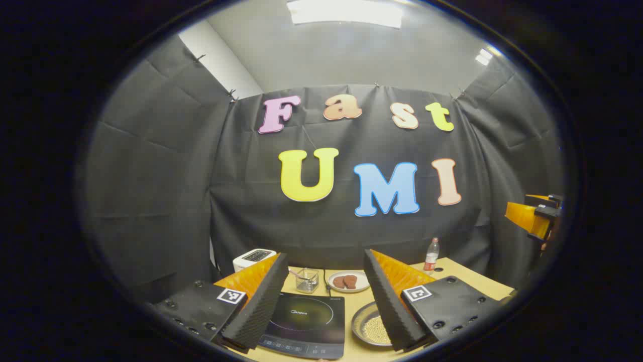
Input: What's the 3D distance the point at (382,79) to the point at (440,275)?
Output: Around 2895 mm
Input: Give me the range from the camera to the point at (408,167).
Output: Around 873 mm
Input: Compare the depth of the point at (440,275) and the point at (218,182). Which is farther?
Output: The point at (218,182)
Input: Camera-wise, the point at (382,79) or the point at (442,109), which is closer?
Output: The point at (442,109)
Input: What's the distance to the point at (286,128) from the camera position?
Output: Around 1014 mm
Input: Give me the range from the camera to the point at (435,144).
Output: Around 873 mm
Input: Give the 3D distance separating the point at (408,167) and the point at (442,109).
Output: Around 755 mm
